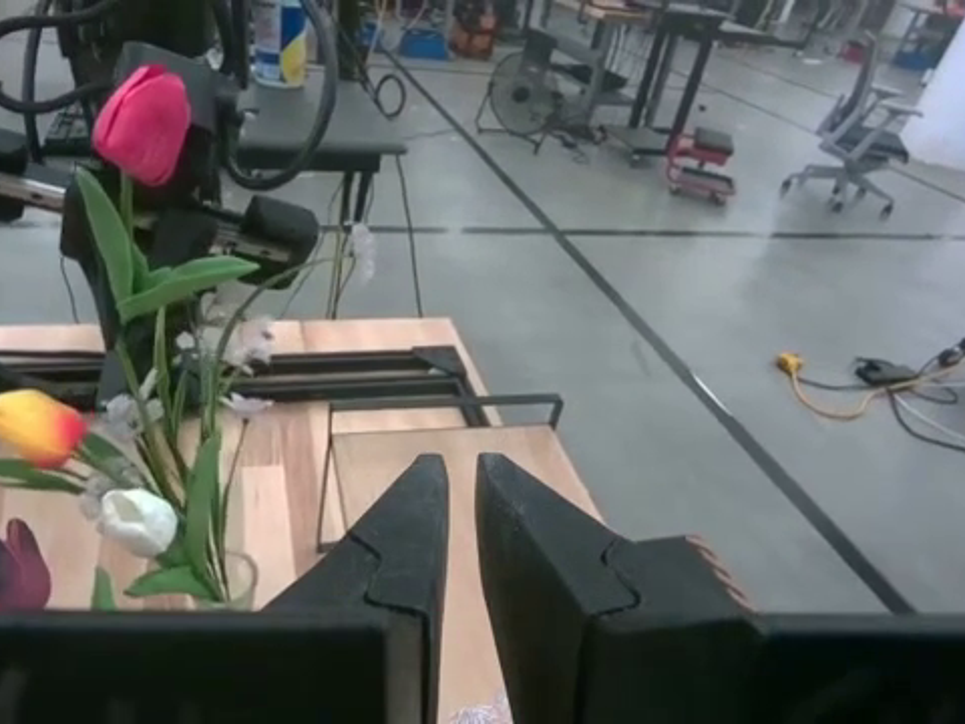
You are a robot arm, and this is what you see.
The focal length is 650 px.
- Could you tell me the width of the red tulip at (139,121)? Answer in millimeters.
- 38 mm
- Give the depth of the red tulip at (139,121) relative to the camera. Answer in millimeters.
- Depth: 271 mm.
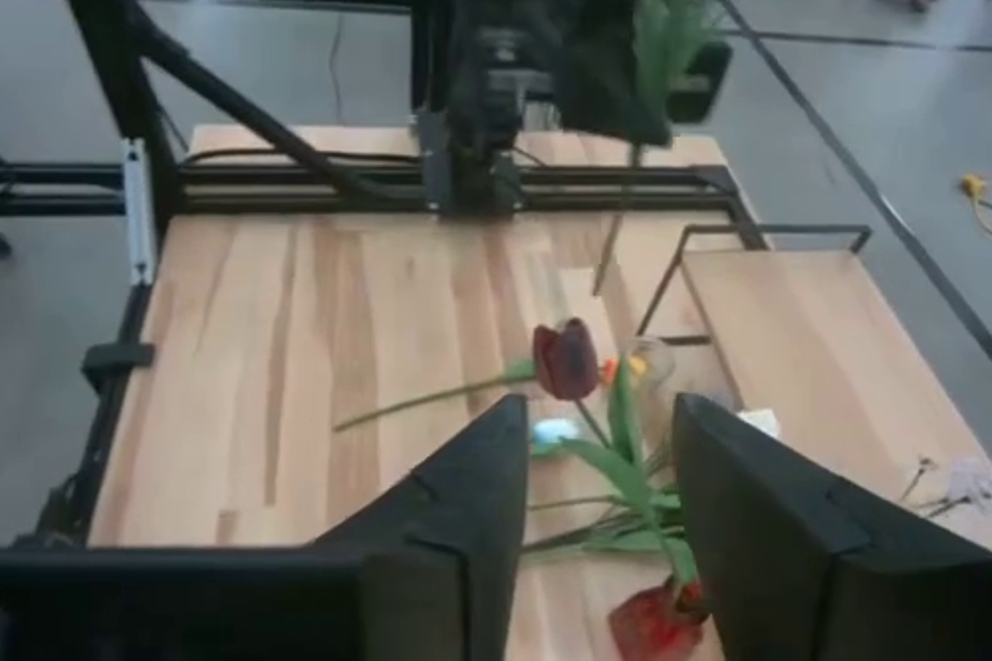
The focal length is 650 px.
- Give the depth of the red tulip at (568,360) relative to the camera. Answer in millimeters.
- Depth: 362 mm.
